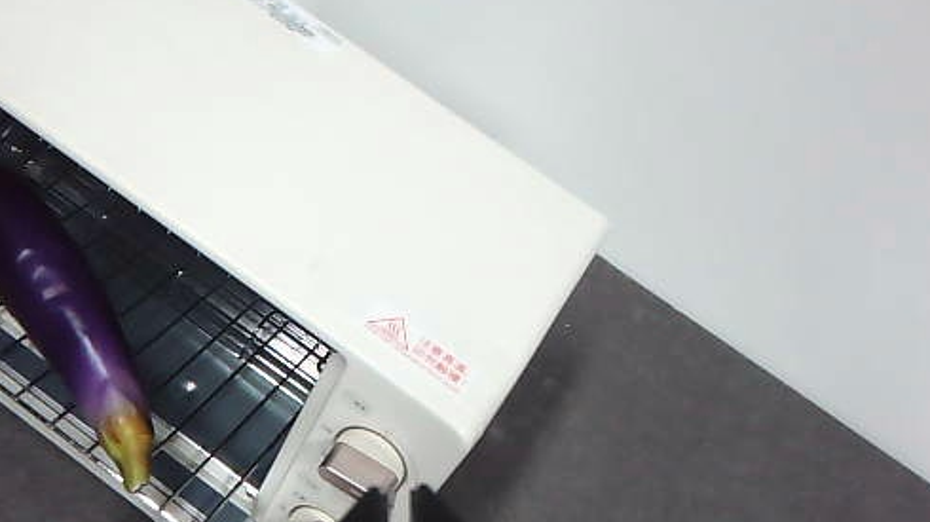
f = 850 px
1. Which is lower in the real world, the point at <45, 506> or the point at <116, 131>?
It's the point at <45, 506>.
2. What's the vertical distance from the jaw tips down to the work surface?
The drop is 14.5 inches.
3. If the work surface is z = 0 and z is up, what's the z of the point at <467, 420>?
Its height is 8.1 inches.
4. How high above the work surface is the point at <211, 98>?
It's 8.1 inches up.
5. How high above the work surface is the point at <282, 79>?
It's 8.0 inches up.
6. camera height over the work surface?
The camera is at 18.5 inches.
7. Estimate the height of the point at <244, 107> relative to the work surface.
It's 8.1 inches up.
